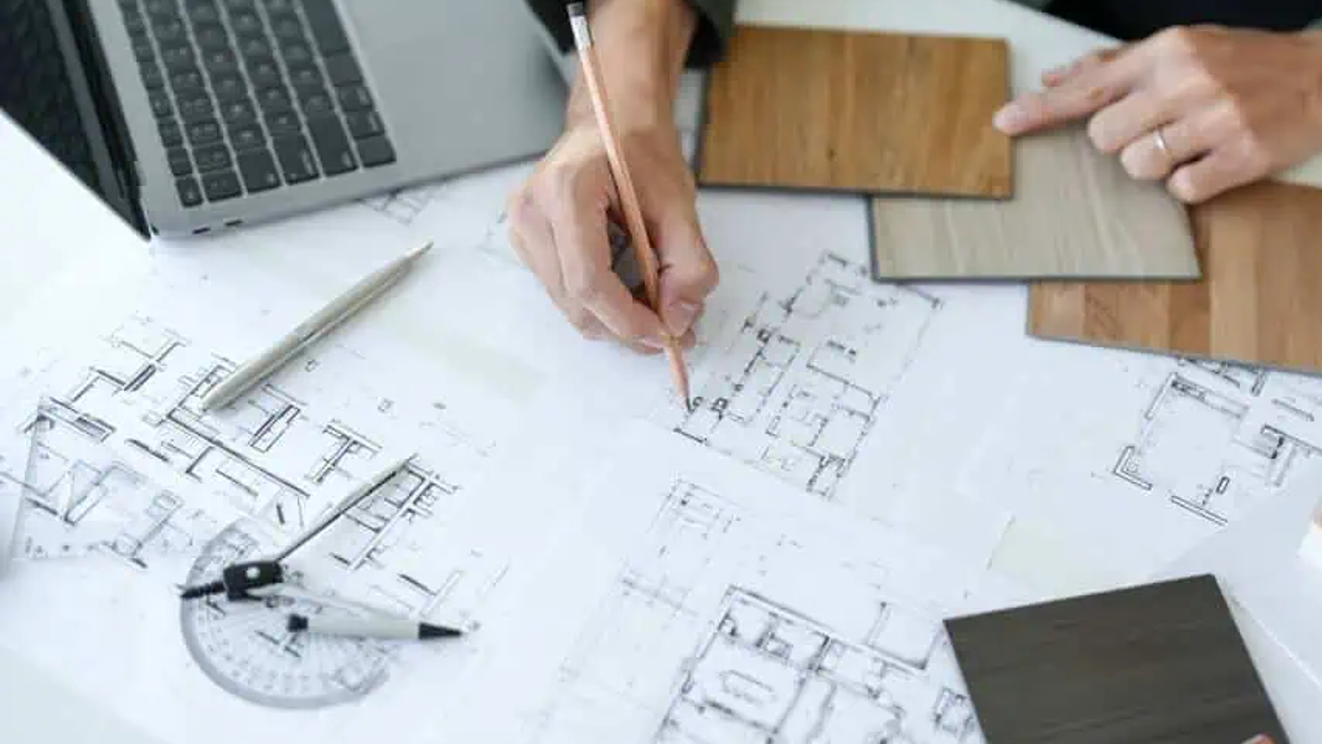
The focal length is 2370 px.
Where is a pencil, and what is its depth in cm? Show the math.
Position in the image: (625, 185)
Opposite edges: (572, 2), (687, 408)
Apparent size = √((687 - 572)² + (408 - 2)²) = 422 px
True size ≈ 17.7 cm
Depth = focal length · true size / apparent size = 2370 · 17.7 / 422 = 99.4 cm
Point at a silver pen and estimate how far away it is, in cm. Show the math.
Position in the image: (310, 330)
Opposite edges: (200, 409), (430, 245)
Apparent size = √((430 - 200)² + (409 - 245)²) = 282 px
True size ≈ 12.1 cm
Depth = focal length · true size / apparent size = 2370 · 12.1 / 282 = 101.7 cm
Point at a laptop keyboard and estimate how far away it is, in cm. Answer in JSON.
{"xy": [230, 14], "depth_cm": 111.7}
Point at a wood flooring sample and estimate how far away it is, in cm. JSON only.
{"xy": [1235, 290], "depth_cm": 105.5}
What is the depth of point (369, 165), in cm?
107.0
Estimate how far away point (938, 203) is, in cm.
108.0
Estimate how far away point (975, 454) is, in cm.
99.8
